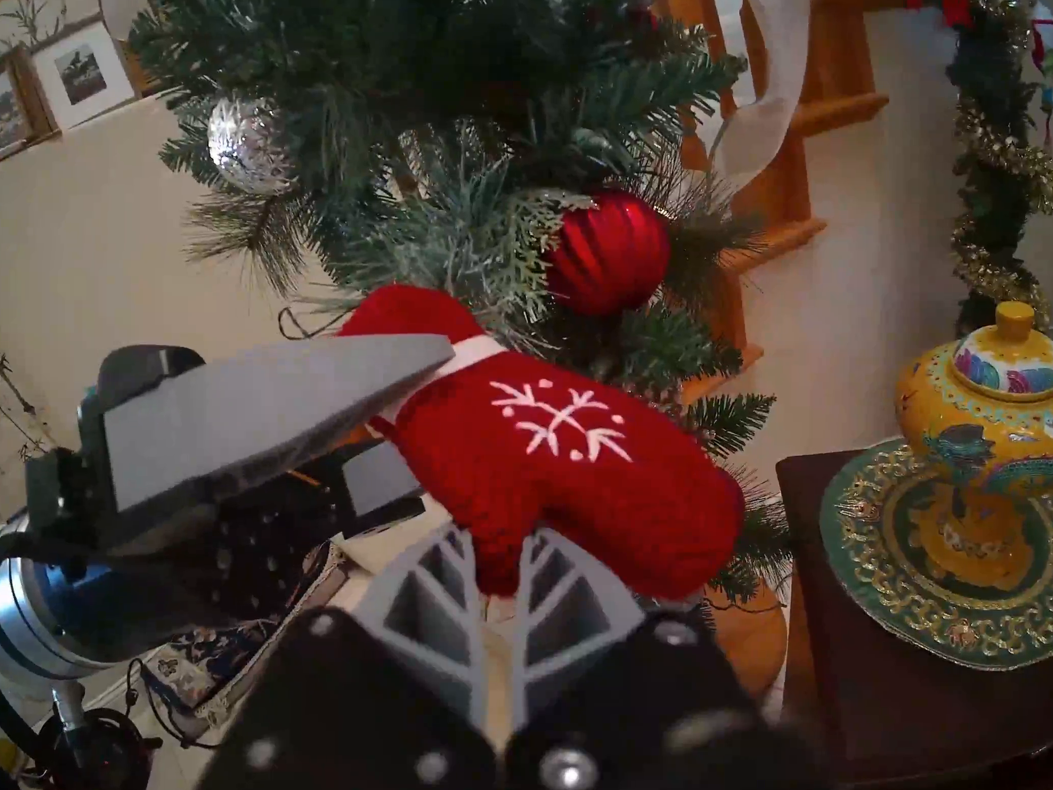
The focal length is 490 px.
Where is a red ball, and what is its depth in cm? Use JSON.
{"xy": [610, 252], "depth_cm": 26.5}
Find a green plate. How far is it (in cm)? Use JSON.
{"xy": [886, 494], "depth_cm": 40.5}
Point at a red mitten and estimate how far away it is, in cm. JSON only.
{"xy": [516, 441], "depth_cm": 10.5}
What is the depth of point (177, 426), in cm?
10.3
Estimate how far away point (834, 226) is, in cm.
83.8
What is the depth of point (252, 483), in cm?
11.2
